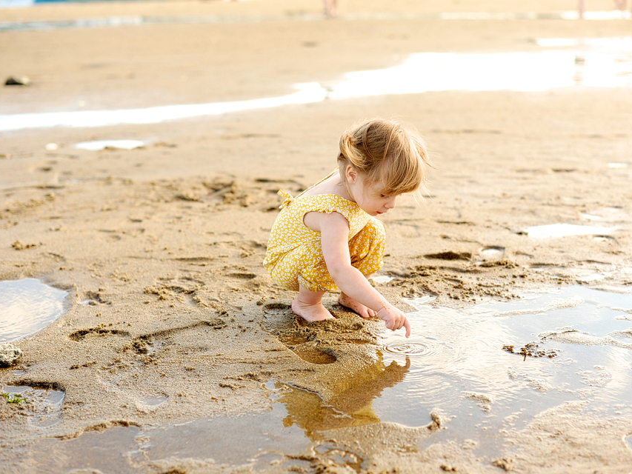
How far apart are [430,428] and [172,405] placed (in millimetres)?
900

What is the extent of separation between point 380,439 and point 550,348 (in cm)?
95

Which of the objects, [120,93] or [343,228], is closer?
[343,228]

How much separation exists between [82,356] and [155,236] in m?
1.41

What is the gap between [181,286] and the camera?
314cm

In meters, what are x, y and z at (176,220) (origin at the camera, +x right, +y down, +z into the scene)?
(-0.93, -0.11, 4.10)

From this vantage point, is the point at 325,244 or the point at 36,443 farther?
the point at 325,244

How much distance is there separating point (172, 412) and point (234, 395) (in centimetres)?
23

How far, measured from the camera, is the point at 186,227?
3964 mm

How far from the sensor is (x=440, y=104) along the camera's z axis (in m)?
7.82

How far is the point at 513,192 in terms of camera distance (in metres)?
4.46

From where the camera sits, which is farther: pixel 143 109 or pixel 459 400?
pixel 143 109

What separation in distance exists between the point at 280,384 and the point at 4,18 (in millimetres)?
23957

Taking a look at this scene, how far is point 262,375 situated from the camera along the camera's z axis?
7.75 ft

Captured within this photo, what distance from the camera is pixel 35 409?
2.15m

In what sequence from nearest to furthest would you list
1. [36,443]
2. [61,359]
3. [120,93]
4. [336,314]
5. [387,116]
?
[36,443] < [61,359] < [336,314] < [387,116] < [120,93]

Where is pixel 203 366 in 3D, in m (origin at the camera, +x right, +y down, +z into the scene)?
(-0.45, 0.52, 2.42)

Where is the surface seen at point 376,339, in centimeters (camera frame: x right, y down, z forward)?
(26, 45, 267)

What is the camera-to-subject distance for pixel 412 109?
7.49 m

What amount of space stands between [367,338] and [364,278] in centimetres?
31

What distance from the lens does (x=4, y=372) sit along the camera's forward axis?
93.3 inches

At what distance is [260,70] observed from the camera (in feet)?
36.0

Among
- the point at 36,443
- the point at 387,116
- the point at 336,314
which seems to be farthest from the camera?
the point at 387,116
